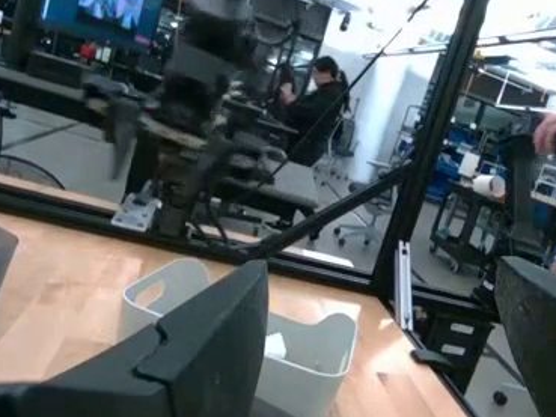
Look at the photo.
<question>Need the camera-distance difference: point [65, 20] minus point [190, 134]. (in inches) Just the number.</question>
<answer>21.8</answer>
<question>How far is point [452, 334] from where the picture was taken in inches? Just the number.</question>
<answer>32.8</answer>
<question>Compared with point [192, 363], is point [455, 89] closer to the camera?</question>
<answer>No</answer>
